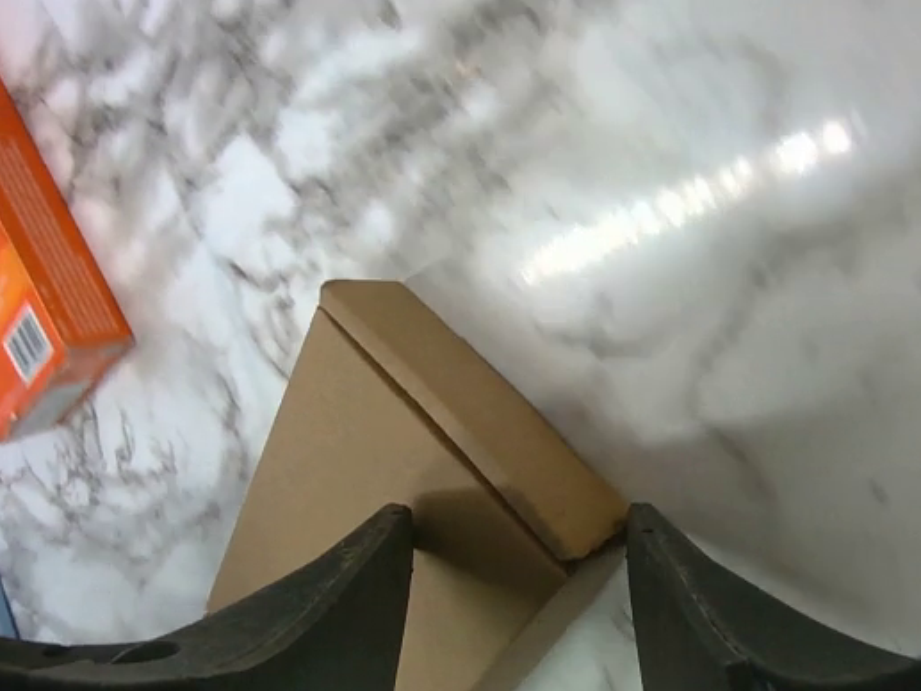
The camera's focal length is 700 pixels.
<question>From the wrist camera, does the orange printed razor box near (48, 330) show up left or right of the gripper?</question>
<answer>Left.</answer>
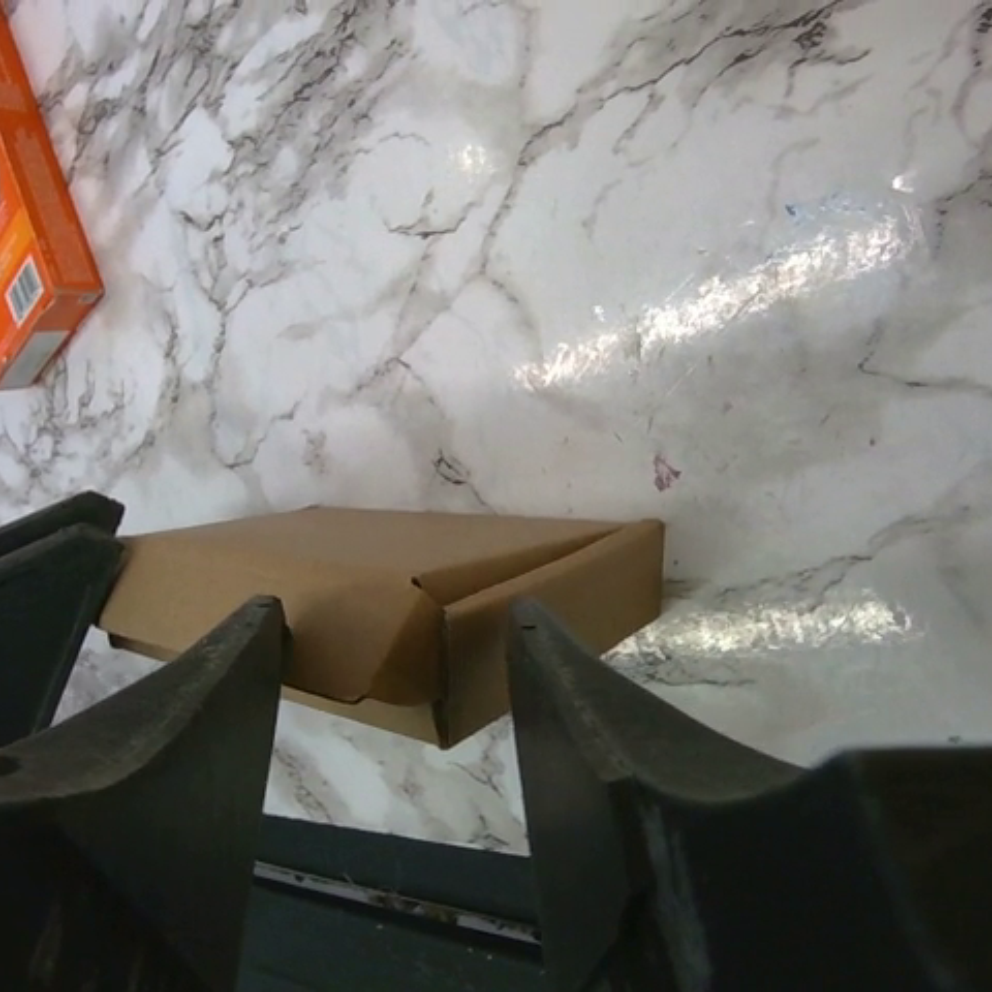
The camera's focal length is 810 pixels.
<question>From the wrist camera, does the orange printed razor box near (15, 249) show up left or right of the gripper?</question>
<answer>Left.</answer>
